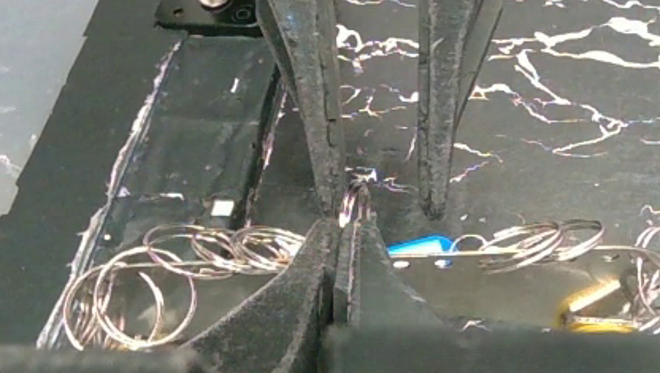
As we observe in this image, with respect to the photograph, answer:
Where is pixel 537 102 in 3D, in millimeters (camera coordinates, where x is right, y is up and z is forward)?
(108, 44, 351)

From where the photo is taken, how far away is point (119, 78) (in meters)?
0.397

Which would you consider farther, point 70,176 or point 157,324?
point 70,176

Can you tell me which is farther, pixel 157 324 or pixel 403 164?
pixel 403 164

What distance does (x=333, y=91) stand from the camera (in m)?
0.158

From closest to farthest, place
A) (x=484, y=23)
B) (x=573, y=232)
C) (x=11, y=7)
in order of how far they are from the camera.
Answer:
(x=484, y=23)
(x=573, y=232)
(x=11, y=7)

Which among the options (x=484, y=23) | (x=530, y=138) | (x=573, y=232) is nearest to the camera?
(x=484, y=23)

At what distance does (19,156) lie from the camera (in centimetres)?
37.6

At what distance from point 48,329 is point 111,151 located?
97 millimetres

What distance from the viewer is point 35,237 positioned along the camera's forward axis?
1.134ft

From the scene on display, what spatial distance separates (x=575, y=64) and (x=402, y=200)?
12.5 centimetres

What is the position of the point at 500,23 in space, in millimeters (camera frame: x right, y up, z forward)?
(98, 93, 383)

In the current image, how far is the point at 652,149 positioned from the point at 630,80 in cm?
4.5

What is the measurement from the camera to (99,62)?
406mm

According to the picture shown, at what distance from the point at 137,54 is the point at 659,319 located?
309 millimetres

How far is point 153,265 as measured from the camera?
1.088ft

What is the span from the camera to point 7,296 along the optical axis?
13.02 inches

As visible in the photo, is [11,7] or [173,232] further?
[11,7]

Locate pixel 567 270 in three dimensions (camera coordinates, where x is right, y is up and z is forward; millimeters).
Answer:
(105, -37, 300)

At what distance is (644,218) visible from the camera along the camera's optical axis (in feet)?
1.009

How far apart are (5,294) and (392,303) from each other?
11.27 inches

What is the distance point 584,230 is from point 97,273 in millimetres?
227

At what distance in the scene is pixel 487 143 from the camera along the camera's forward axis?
1.119ft
